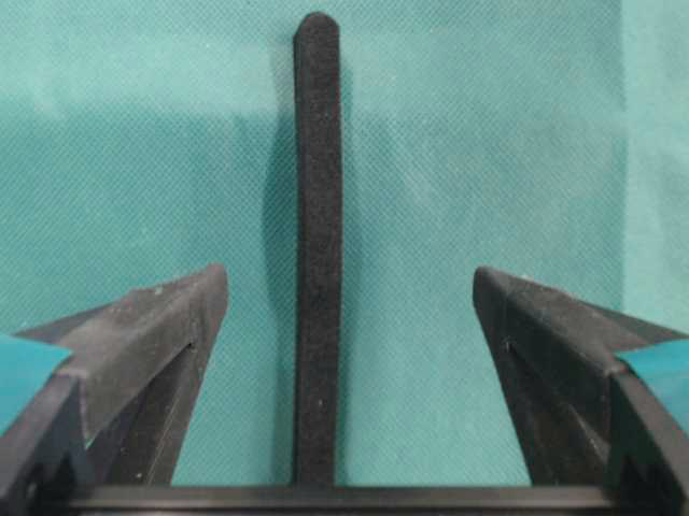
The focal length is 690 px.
What's the z-distance of the Velcro located at (318,247) from the camera in cm?
Answer: approx. 18.9cm
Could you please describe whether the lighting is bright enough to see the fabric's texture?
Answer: Yes, the lighting is bright enough for the fabric's fine texture to be visible.
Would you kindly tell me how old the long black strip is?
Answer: Sorry, the photo can't show its age.
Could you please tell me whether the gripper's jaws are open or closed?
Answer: They are open.
